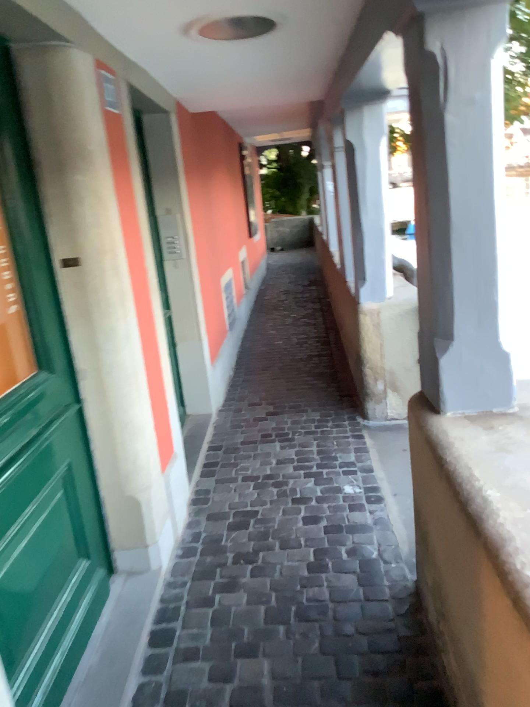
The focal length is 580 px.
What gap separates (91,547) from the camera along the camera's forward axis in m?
2.10

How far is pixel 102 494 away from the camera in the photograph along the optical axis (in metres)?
2.24

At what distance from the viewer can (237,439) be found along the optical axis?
3.60 metres

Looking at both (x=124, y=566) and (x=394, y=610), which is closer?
(x=394, y=610)

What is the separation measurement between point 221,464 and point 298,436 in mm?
543

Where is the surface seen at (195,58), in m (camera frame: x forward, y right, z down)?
(2.59, -0.30, -1.28)

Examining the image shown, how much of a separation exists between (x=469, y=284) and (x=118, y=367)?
49.8 inches

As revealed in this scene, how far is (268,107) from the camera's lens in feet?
13.1

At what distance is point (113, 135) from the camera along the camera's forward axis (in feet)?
7.36

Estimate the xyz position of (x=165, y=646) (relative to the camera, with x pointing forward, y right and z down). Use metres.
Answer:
(1.94, -0.33, 1.00)

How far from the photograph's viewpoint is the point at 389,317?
141 inches

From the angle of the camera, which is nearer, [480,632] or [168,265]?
[480,632]

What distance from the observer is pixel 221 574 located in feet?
7.53

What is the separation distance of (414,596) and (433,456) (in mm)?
768

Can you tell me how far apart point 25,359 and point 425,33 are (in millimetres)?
1749

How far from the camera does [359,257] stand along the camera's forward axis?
11.5 ft

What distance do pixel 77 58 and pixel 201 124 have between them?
89.8 inches

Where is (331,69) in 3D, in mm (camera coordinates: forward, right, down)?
(2975, 343, -1407)

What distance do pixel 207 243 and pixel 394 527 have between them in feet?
8.06

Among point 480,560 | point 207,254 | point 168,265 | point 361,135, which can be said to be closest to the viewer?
point 480,560

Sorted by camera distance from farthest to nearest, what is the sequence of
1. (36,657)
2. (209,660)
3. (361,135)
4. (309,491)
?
(361,135) > (309,491) > (209,660) > (36,657)

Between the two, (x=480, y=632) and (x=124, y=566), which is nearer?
(x=480, y=632)

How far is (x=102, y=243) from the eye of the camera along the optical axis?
2.05m
